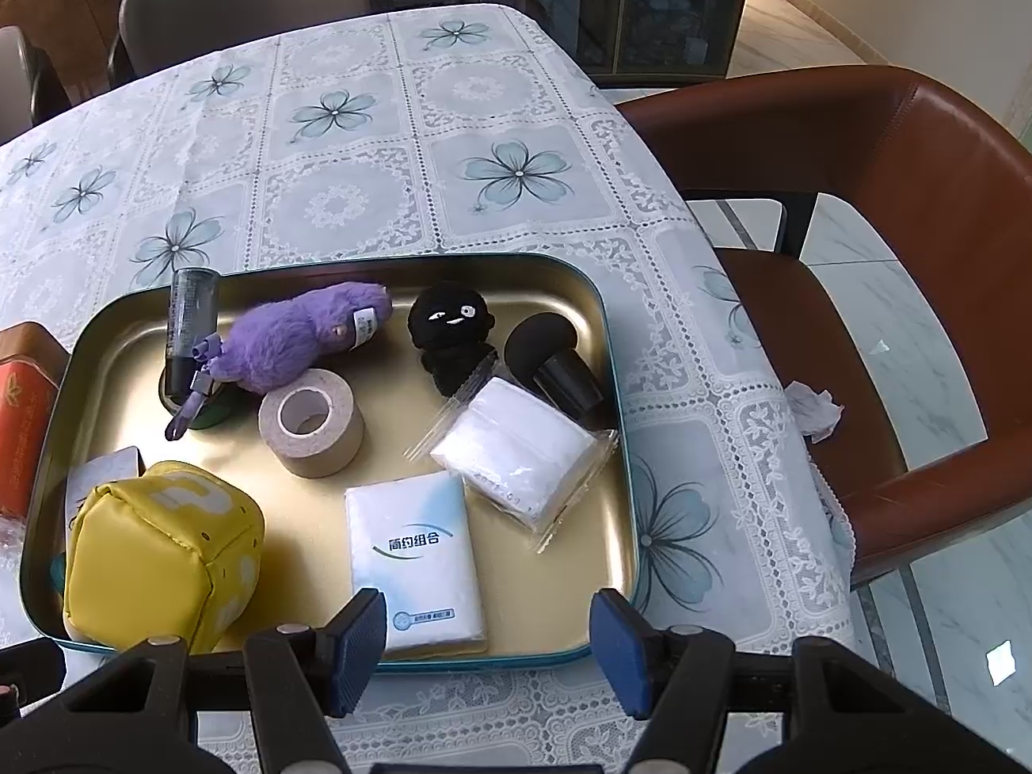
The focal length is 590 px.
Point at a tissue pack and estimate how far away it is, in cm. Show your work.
Location: (416, 550)
Opposite edges: (351, 576), (473, 556)
Span in the image = sqrt((473 - 351)^2 + (576 - 556)^2) = 124 px
True span ≈ 5.2 cm
Distance from the camera = focal length * true span / span in the image = 590 * 5.2 / 124 = 24.7 cm
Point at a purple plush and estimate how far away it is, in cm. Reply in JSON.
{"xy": [301, 337], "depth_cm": 27.8}
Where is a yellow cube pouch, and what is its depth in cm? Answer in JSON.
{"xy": [158, 550], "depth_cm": 18.5}
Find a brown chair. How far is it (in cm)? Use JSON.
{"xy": [919, 281], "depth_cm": 57.5}
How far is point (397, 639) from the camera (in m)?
0.23
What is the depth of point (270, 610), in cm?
26.4
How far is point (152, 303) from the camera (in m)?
0.32
